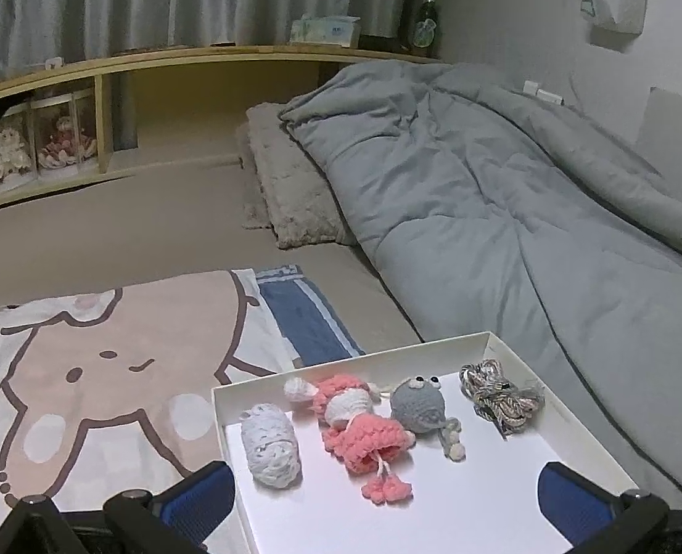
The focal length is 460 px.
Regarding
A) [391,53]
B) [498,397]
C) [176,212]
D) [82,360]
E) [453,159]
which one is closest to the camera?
[498,397]

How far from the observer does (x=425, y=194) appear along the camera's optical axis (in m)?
0.700

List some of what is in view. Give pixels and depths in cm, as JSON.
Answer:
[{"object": "pillow", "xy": [289, 199], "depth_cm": 83.0}, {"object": "shallow white tray", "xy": [437, 516], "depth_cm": 34.1}, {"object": "cartoon blanket", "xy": [49, 390], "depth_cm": 43.9}, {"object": "blue cloth", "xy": [308, 322], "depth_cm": 57.7}, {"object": "rumpled grey duvet", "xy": [573, 230], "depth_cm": 57.6}, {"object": "pink doll", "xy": [357, 427], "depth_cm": 37.6}]

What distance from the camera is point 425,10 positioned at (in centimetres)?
126.1

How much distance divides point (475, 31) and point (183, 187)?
0.968 metres

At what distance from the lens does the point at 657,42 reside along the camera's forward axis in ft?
2.357

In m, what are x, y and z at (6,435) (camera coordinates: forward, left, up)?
(0.373, 0.363, -0.145)

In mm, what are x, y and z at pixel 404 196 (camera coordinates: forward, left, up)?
(702, -96, 126)

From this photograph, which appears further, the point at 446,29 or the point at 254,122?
the point at 446,29

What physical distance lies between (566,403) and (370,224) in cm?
40.3

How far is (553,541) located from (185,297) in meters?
0.520

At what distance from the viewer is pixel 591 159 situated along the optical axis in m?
0.681

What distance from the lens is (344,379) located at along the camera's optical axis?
0.419 m

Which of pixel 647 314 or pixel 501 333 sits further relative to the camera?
pixel 501 333

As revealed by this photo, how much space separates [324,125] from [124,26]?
820 millimetres

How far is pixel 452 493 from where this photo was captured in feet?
1.194

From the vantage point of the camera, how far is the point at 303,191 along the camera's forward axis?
0.833 metres

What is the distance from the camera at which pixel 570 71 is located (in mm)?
961
